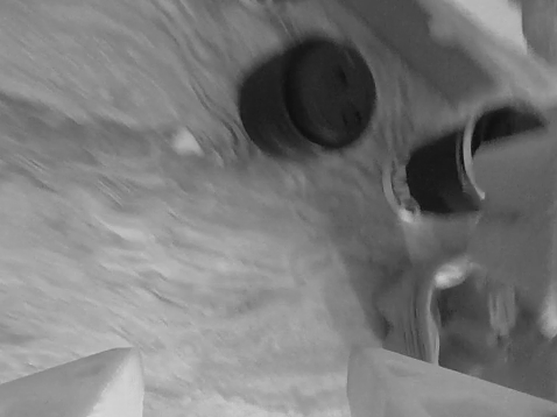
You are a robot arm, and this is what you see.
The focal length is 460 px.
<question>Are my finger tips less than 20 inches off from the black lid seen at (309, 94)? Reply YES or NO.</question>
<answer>YES</answer>
